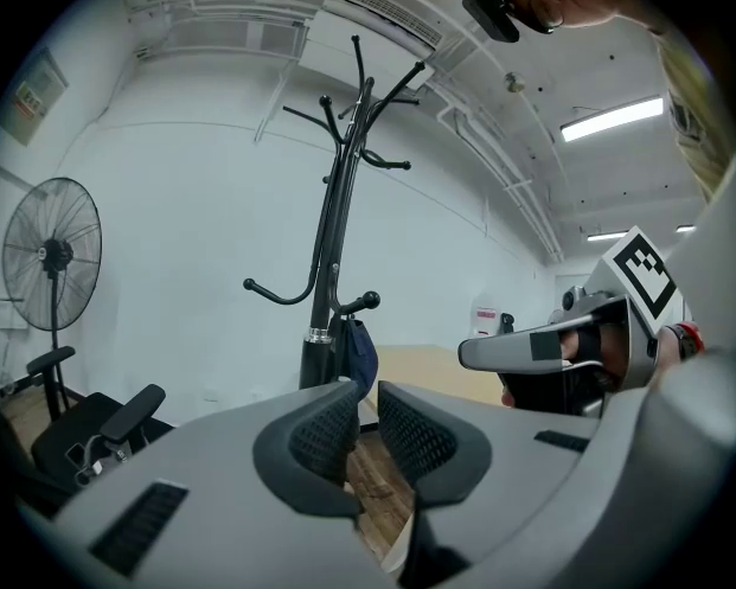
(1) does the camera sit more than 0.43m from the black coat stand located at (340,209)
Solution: No
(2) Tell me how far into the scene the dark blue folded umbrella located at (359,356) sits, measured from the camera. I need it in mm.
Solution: 340mm
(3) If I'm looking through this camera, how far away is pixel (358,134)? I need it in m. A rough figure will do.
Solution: 0.32m
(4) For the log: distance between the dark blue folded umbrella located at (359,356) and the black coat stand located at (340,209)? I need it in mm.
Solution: 287mm
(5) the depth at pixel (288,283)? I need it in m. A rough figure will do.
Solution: 1.10m
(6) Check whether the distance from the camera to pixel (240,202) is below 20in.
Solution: No
